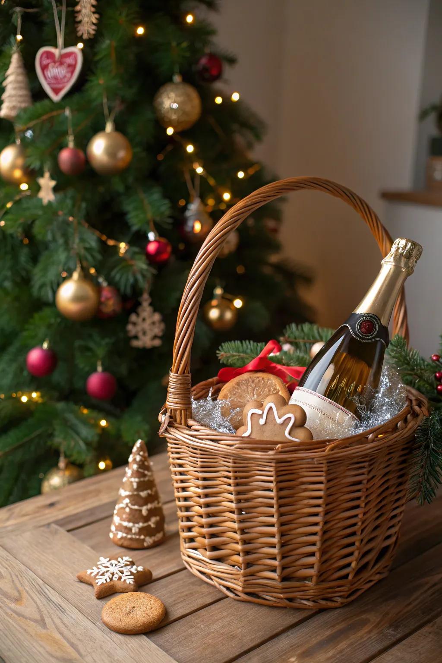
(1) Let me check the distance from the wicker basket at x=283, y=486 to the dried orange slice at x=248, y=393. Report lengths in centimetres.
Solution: 16.5 centimetres.
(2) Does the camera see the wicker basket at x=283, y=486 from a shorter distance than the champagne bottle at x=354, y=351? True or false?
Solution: True.
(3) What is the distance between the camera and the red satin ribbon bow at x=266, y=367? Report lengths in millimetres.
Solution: 1110 millimetres.
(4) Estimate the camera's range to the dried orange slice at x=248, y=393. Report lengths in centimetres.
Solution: 105.9 centimetres.
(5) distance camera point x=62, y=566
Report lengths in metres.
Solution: 1.015 metres.
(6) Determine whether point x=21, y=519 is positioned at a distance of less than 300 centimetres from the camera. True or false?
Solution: True.
